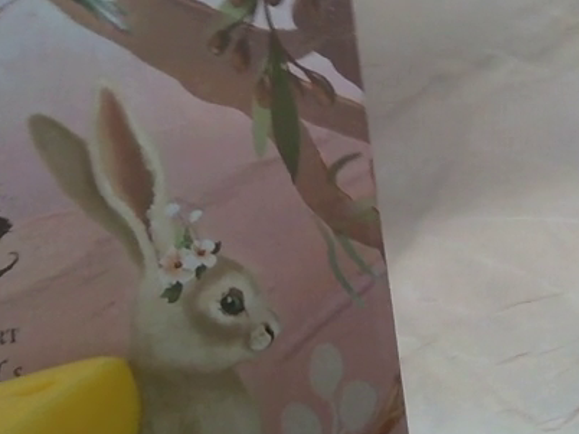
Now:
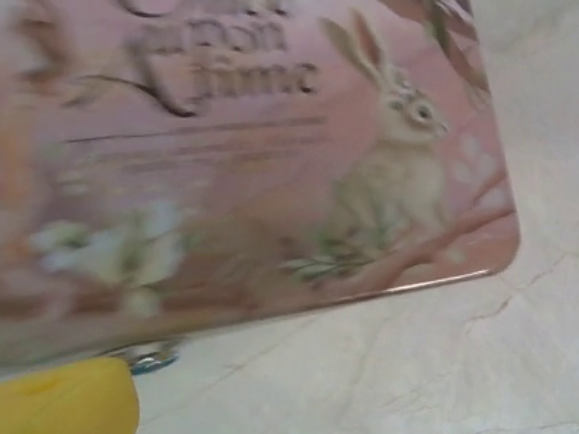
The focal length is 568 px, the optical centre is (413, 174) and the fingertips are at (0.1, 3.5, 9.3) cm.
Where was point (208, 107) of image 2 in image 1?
out of view
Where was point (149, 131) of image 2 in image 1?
out of view
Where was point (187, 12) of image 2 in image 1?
out of view
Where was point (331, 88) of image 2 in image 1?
[38, 266]
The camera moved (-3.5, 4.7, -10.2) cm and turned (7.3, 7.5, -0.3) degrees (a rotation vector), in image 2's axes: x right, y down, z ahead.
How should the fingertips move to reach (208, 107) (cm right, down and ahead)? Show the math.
Match in image 1: out of view, so can't triangulate
Depth by eye ≈ 17.2 cm
Right of the camera = (x - centre x) * depth / focal length = (208 - 413) * 17.2 / 568 = -6.2 cm
Down from the camera = (y - centre y) * depth / focal length = (107 - 174) * 17.2 / 568 = -2.0 cm
From the fingertips = (right, down, depth) - fingertips = (-6.2, -2.0, 17.2) - (0.1, 3.5, 9.3) = (-6.3, -5.5, 7.9) cm
Is that point where the fingertips would close? no
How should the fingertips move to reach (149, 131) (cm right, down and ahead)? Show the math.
Match in image 1: out of view, so can't triangulate
Depth by eye ≈ 16.5 cm
Right of the camera = (x - centre x) * depth / focal length = (149 - 413) * 16.5 / 568 = -7.7 cm
Down from the camera = (y - centre y) * depth / focal length = (131 - 174) * 16.5 / 568 = -1.2 cm
From the fingertips = (right, down, depth) - fingertips = (-7.7, -1.2, 16.5) - (0.1, 3.5, 9.3) = (-7.8, -4.7, 7.2) cm
Is that point where the fingertips would close? no
